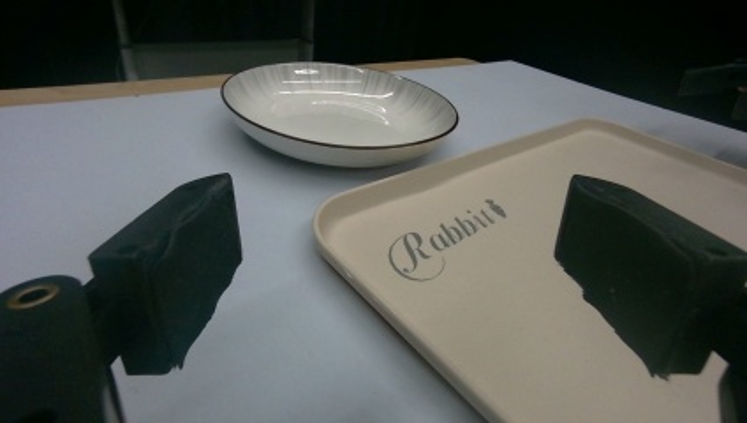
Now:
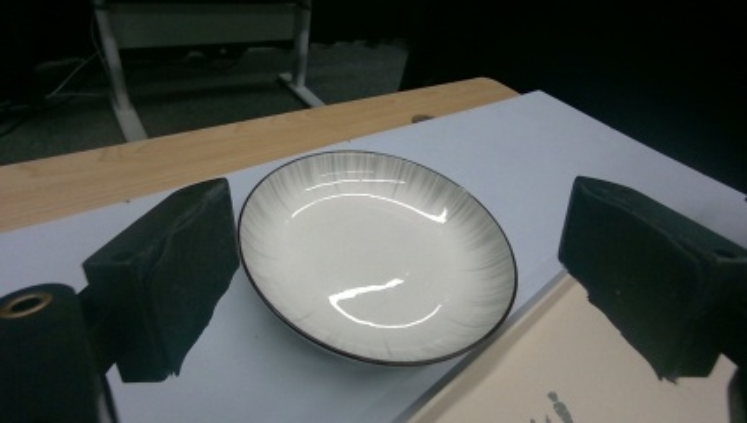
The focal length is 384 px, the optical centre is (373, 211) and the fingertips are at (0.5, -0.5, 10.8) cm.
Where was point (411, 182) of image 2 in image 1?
[382, 89]
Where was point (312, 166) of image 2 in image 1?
[290, 70]
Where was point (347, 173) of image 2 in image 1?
[323, 80]
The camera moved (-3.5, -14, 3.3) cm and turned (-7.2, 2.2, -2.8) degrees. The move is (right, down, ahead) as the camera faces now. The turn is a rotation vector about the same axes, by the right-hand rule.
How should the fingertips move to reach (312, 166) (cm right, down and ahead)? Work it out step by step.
In image 1: (290, 70)
Lens distortion: small
Without the rotation = (290, 70) rotated by (7.2, -2.2, 2.8) degrees = (278, 6)
Shift in y = 6 - 166 = -160 px
Pixels from centre = 6 - 211 = -205 px
Depth = (focal length * move down - pixels from centre * move ahead) / shift = (384 * (-14) - (-205) * 3.3) / (-160) = (-5376 - (-676.5)) / (-160) = -4699.5 / (-160) = 29.4 cm
Right of the camera = (x - centre x) * depth / focal length = (312 - 373) * 29.4 / 384 = -4.7 cm
Down from the camera = (y - centre y) * depth / focal length = (166 - 211) * 29.4 / 384 = -3.4 cm
Offset = (right, down, depth) - fingertips = (-4.7, -3.4, 29.4) - (0.5, -0.5, 10.8) = (-5.2, -2.9, 18.6) cm
Would closing now pinch that exact spot? no
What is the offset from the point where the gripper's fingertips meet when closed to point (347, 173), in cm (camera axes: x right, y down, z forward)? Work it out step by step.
In image 1: (323, 80)
Lens distortion: small
Without the rotation = (323, 80) rotated by (7.2, -2.2, 2.8) degrees = (313, 20)
Shift in y = 20 - 173 = -153 px
Pixels from centre = 20 - 211 = -191 px
Depth = (focal length * move down - pixels from centre * move ahead) / shift = (384 * (-14) - (-191) * 3.3) / (-153) = (-5376 - (-630.3)) / (-153) = -4745.7 / (-153) = 31.0 cm
Right of the camera = (x - centre x) * depth / focal length = (347 - 373) * 31.0 / 384 = -2.1 cm
Down from the camera = (y - centre y) * depth / focal length = (173 - 211) * 31.0 / 384 = -3.1 cm
Offset = (right, down, depth) - fingertips = (-2.1, -3.1, 31.0) - (0.5, -0.5, 10.8) = (-2.6, -2.6, 20.2) cm
Would closing now pinch that exact spot? no
